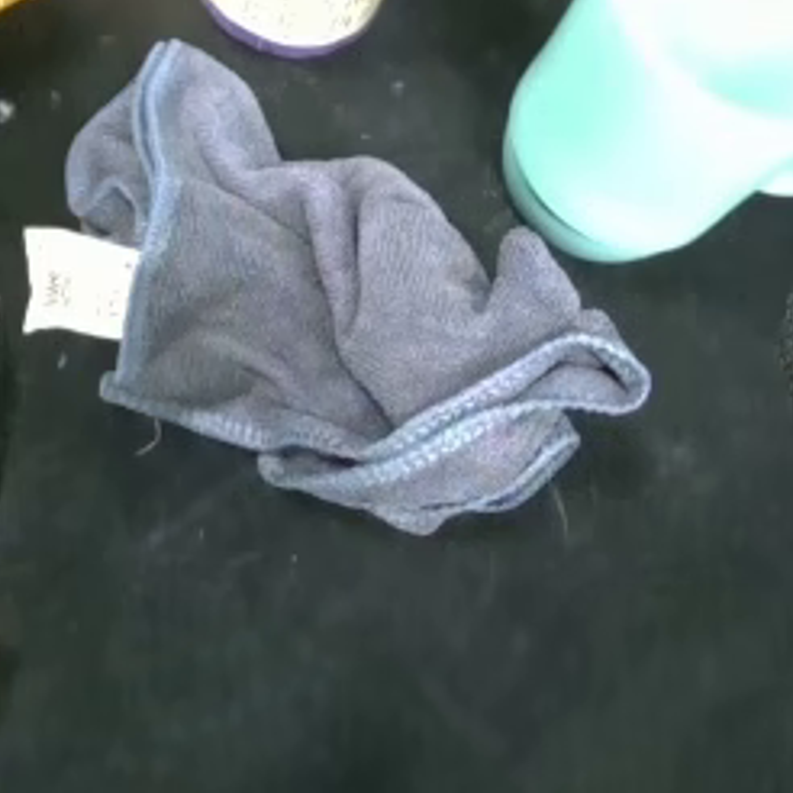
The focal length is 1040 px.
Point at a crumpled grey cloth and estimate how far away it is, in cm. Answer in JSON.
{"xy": [336, 330], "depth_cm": 25.9}
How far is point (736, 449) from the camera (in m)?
0.32
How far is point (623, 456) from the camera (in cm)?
31.0
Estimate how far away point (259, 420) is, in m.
0.27
